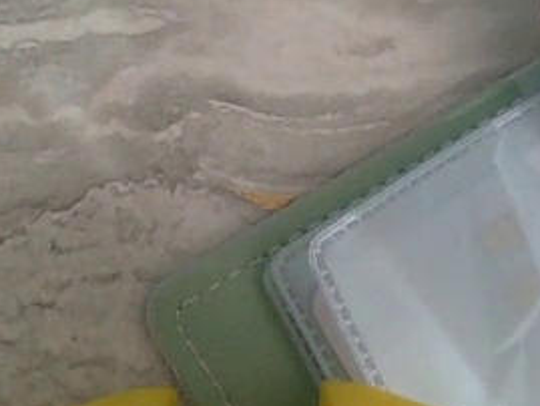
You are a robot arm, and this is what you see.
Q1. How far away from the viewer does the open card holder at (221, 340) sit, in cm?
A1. 9.9 centimeters

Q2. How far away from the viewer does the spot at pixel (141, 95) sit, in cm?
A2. 9.8 centimeters

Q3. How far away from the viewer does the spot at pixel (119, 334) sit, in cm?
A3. 9.6 centimeters

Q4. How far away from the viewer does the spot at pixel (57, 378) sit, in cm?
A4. 9.4 centimeters

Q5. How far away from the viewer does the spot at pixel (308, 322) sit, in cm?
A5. 9.9 centimeters

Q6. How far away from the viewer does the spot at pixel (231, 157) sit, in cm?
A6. 10.1 centimeters

